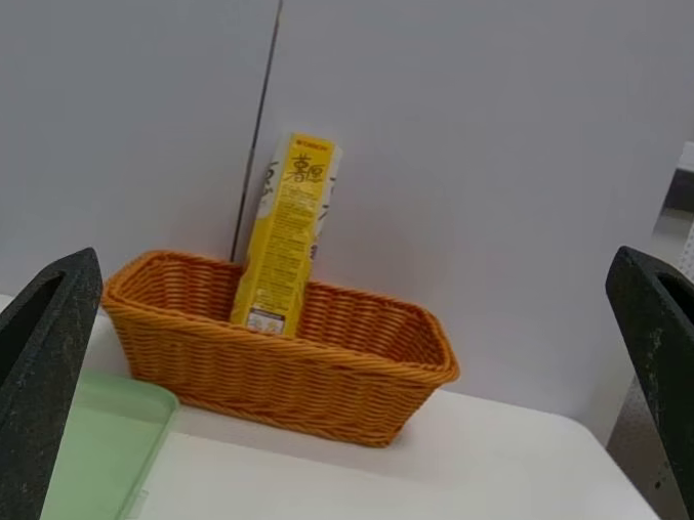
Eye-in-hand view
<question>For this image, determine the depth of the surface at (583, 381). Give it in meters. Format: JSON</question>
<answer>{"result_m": 0.725}</answer>
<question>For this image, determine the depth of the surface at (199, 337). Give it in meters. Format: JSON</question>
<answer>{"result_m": 0.495}</answer>
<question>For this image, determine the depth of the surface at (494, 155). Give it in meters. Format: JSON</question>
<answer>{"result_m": 0.673}</answer>
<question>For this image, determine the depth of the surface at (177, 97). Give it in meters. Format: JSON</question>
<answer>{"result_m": 0.648}</answer>
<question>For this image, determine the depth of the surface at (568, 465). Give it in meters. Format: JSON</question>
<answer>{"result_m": 0.606}</answer>
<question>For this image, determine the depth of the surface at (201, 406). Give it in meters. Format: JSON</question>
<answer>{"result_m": 0.540}</answer>
